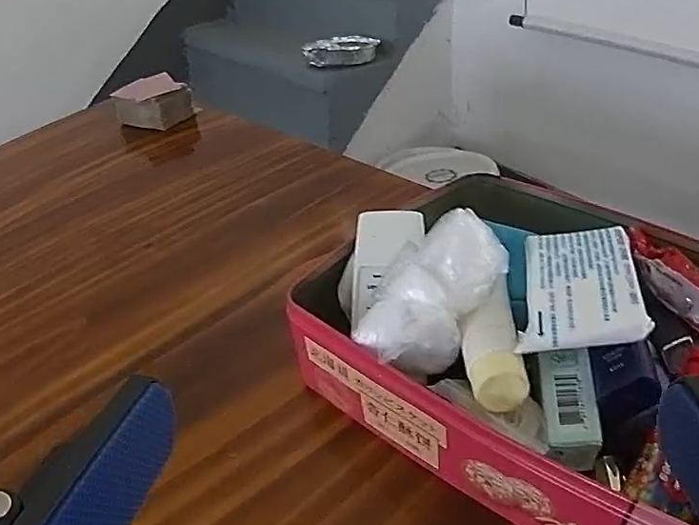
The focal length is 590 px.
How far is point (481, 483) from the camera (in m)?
0.238
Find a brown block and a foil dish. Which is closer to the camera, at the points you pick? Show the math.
Brown block: at (149, 103), depth ~ 65.7 cm
Foil dish: at (342, 50), depth ~ 139.3 cm
Comparison: 65.7 < 139.3
Closer to the camera: brown block
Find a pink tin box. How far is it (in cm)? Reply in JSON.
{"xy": [497, 468], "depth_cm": 22.4}
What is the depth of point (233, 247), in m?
0.445
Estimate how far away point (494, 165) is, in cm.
148.3
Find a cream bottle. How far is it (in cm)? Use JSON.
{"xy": [494, 353], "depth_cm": 23.8}
